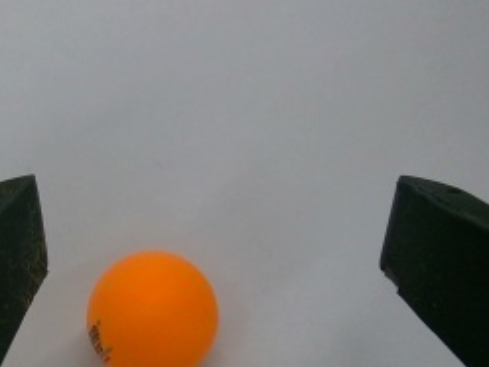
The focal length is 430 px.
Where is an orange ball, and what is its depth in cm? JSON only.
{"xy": [154, 314], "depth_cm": 11.7}
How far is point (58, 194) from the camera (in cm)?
17.0
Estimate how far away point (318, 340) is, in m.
0.16
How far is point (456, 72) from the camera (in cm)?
23.6
